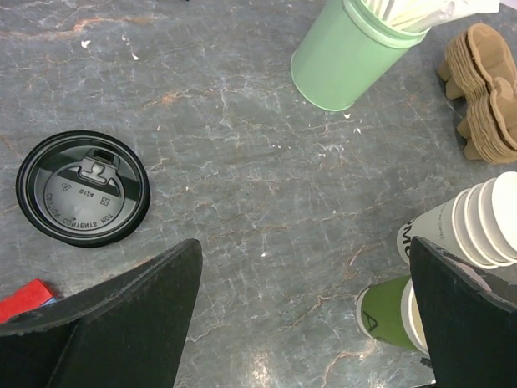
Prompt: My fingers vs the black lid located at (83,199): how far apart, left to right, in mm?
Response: 186 mm to the left

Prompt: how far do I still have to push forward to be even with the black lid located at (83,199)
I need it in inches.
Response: 4.4 in

